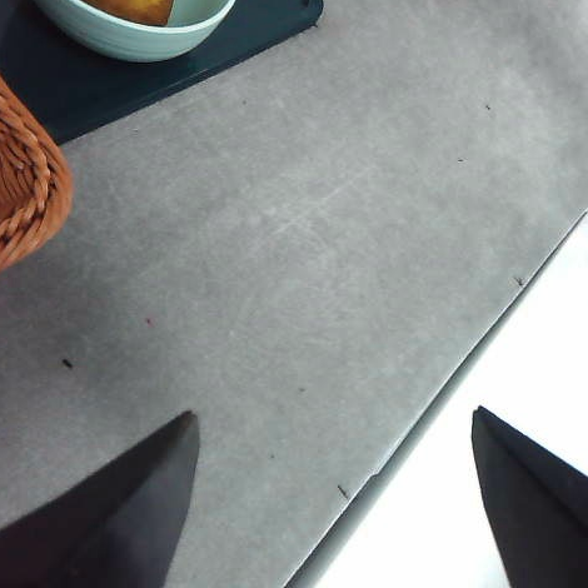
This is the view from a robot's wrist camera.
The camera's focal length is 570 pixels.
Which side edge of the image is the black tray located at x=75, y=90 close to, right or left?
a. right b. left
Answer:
b.
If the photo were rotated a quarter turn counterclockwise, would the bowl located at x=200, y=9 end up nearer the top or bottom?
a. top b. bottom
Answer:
b.
